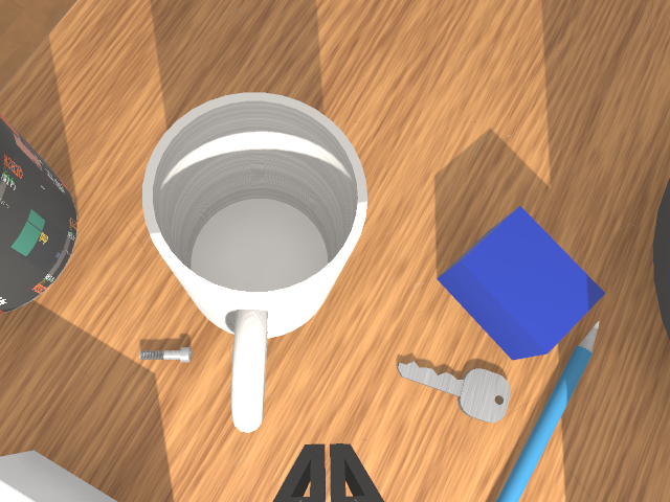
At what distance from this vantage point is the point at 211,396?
24.3 centimetres

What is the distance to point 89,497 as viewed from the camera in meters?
0.214

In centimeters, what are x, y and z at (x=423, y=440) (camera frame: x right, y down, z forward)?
(3.8, 8.1, 24.9)

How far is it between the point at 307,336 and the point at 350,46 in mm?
148

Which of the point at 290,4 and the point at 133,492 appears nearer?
the point at 133,492

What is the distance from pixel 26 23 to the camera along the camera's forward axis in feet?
3.882

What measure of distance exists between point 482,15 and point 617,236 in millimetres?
135

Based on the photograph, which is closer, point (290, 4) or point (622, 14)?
point (290, 4)

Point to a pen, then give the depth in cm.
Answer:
(548, 419), 25.0 cm

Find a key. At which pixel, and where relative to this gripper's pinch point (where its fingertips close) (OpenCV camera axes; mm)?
(467,389), offset (59, 20, 136)

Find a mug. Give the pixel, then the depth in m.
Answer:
(254, 221), 0.261 m

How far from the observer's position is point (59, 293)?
0.811ft

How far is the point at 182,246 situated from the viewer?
8.97 inches

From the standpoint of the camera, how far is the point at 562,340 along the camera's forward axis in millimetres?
267

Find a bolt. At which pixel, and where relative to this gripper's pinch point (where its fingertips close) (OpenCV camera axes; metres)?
[168, 355], offset (-0.068, 0.002, 0.124)

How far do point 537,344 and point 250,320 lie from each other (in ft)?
0.398

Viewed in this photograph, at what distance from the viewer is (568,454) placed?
25.4cm

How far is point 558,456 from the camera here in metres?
0.253

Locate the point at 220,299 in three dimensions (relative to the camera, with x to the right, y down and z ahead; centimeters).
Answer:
(-3.3, 1.4, 16.7)

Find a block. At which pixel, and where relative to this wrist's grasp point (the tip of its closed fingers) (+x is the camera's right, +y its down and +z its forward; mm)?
(521, 287), offset (77, -26, 118)

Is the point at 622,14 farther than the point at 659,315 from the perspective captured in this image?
Yes

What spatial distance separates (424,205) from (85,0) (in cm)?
19.3
